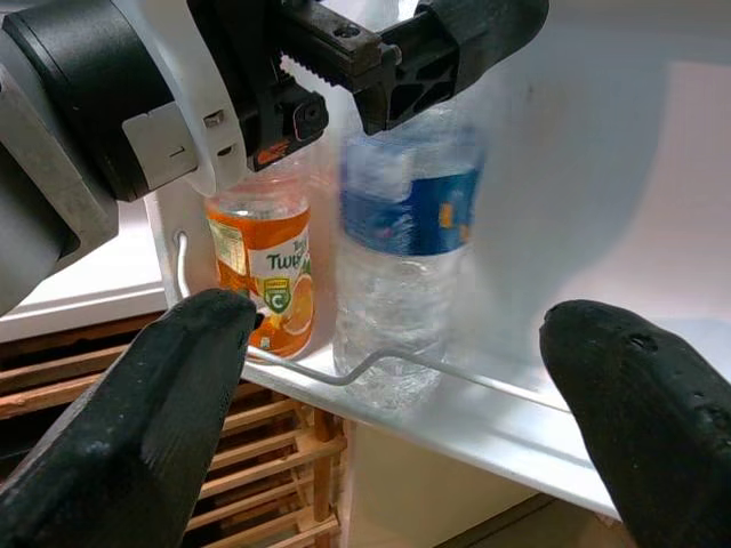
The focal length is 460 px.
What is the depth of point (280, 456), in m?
0.514
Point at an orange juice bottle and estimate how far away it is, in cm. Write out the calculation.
Pixel: (265, 270)
Opposite edges: (218, 271), (309, 266)
Size in the image = √((309 − 218)² + (271 − 266)²) = 91 px
Physical size ≈ 5.0 cm
Distance from the camera = focal length × physical size / size in the image = 460 × 5.0 / 91 = 25.3 cm
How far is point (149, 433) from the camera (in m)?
0.058
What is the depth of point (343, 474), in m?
0.517
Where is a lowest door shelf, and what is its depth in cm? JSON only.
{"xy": [481, 418], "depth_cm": 23.4}
